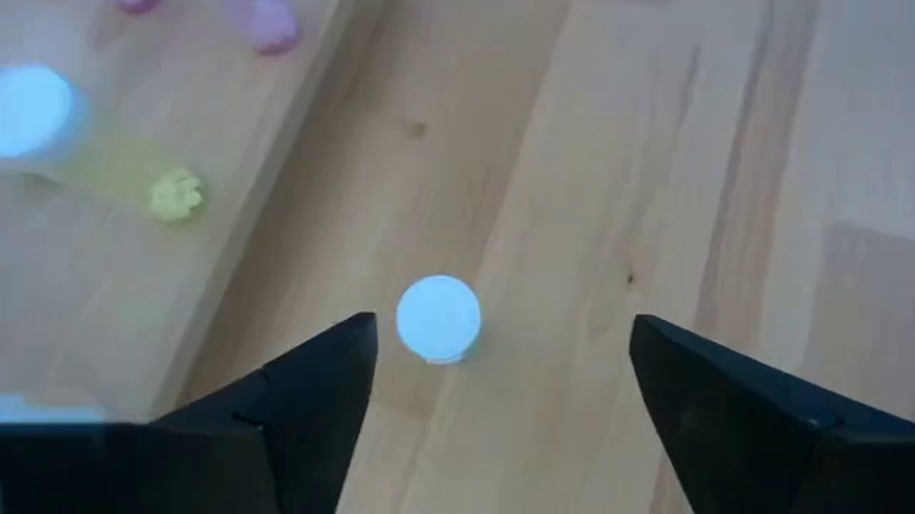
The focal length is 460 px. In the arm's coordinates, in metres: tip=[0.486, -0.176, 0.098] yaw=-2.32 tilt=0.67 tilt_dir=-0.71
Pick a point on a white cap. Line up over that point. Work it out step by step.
White cap: at (439, 319)
Spot straight below the gripper: (492, 374)
Gap right in the picture ≈ -0.018 m
Gap up in the picture ≈ 0.012 m
Picture right, in the arm's axes = (cos(yaw), sin(yaw)) = (cos(-2.32), sin(-2.32)) = (-0.681, -0.732)
Picture up, in the arm's axes = (-sin(yaw), cos(yaw)) = (0.732, -0.681)
Move = gap right × picture right + gap up × picture up = -0.018 × (-0.681, -0.732) + 0.012 × (0.732, -0.681) = (0.021, 0.005) m
Target = tip + move = (0.486, -0.176) + (0.021, 0.005) = (0.507, -0.171) m
Distance to move = √(0.021² + 0.005²) = 0.022 m
Lined up already (within 0.02 m)? 0.022 ≥ 0.02, so no
